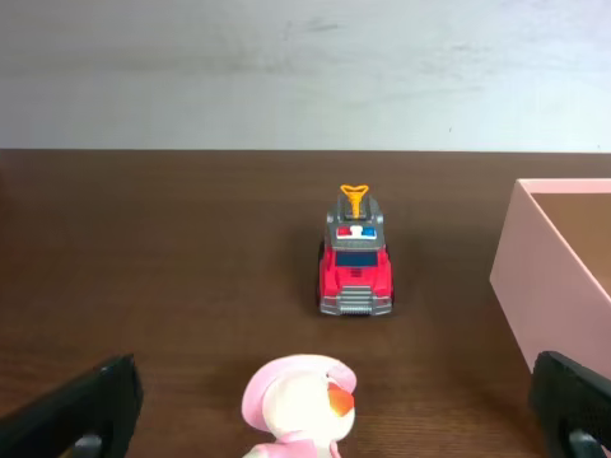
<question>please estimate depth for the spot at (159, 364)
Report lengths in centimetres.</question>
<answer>31.4 cm</answer>
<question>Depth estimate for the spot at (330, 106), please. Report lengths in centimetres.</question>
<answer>59.5 cm</answer>
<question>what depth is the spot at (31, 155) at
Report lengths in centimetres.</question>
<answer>65.7 cm</answer>
